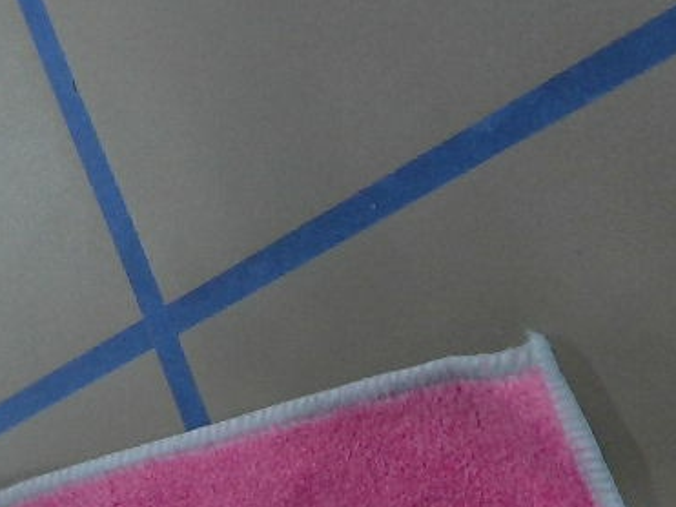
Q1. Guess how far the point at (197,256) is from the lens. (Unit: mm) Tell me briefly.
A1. Relative to the camera, the point at (197,256) sits at a depth of 265 mm.

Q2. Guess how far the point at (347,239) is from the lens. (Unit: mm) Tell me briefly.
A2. Relative to the camera, the point at (347,239) sits at a depth of 238 mm.

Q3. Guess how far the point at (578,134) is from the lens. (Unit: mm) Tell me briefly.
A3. Relative to the camera, the point at (578,134) sits at a depth of 205 mm.

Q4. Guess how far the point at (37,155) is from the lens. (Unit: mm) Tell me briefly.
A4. Relative to the camera, the point at (37,155) sits at a depth of 297 mm.

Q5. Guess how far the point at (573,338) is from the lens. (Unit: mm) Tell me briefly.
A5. Relative to the camera, the point at (573,338) sits at a depth of 209 mm.

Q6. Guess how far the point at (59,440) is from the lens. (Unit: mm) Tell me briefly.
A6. Relative to the camera, the point at (59,440) sits at a depth of 299 mm.

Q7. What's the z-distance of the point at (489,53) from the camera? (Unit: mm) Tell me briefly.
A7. The distance between the lens and the point at (489,53) is 215 mm.

